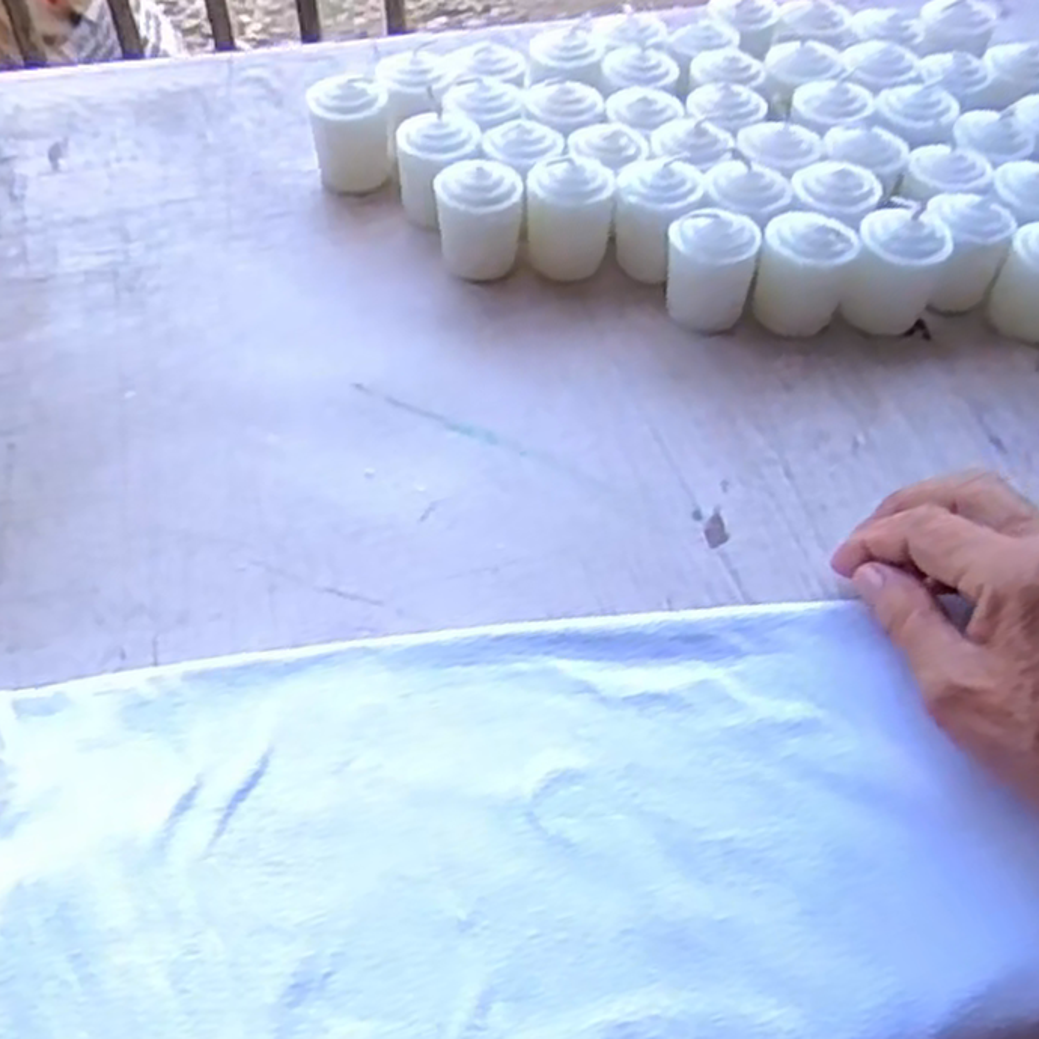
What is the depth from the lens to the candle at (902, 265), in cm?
49.0
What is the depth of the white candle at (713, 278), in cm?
48.1
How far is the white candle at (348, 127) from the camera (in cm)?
53.9
